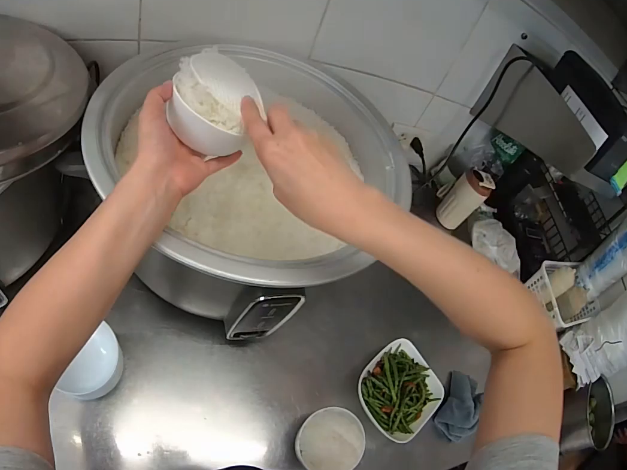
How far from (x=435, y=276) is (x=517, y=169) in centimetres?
74.6

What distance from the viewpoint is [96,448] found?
1.252 feet

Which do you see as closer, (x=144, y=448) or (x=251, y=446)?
(x=144, y=448)

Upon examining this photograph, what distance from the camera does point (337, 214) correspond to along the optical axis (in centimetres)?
28.2

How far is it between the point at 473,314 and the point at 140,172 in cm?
29.2

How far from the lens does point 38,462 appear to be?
0.15 metres

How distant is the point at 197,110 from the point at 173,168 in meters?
0.07

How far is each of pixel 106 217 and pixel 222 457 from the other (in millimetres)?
382

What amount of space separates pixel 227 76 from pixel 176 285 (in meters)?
0.32

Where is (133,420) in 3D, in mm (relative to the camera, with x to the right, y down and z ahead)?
(-239, 267, 427)

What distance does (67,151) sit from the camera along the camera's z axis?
1.221 ft

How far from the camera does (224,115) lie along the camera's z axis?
1.066ft

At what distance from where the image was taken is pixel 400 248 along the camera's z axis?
0.28 m

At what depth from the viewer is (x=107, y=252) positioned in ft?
0.81

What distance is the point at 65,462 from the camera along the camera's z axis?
1.143 feet

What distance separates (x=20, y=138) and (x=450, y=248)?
0.46m

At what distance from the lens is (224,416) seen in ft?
1.58

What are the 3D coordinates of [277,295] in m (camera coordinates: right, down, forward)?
(-0.038, 0.065, 0.393)

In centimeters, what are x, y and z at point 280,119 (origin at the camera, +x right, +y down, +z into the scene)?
(-2.5, -10.1, 31.1)
